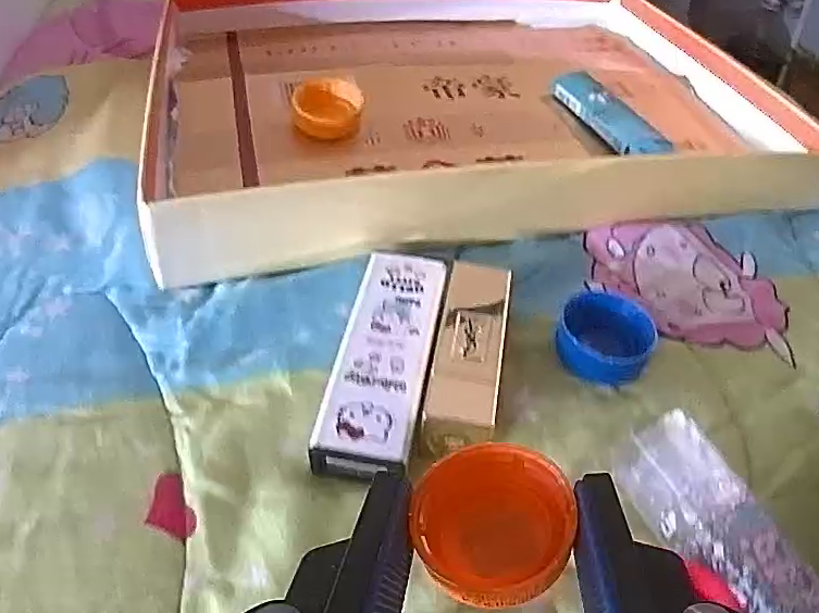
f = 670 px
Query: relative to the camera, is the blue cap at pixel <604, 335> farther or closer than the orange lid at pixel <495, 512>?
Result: farther
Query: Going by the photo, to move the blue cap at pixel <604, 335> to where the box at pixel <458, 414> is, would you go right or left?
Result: left
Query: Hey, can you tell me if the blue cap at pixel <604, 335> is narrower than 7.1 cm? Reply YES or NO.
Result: YES
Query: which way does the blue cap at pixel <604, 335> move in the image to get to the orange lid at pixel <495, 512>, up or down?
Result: down
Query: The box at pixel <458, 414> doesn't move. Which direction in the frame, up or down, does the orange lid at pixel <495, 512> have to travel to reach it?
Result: up
